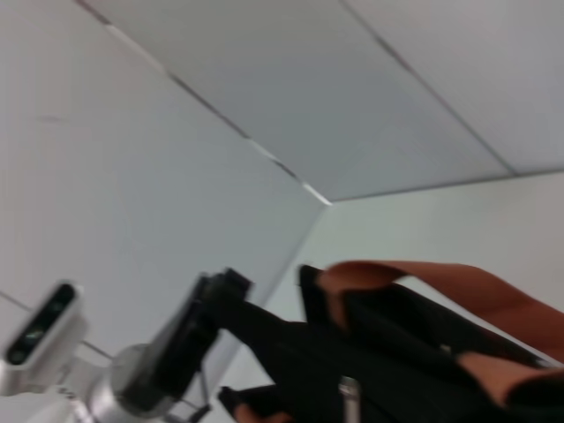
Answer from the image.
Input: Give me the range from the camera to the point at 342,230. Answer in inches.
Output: 32.5
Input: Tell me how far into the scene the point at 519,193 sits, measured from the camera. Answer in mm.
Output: 554
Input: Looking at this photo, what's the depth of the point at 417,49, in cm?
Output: 49.1
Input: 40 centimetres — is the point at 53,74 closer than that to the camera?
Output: No.
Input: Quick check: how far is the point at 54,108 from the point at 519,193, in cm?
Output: 62.4
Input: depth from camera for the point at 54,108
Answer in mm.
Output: 773
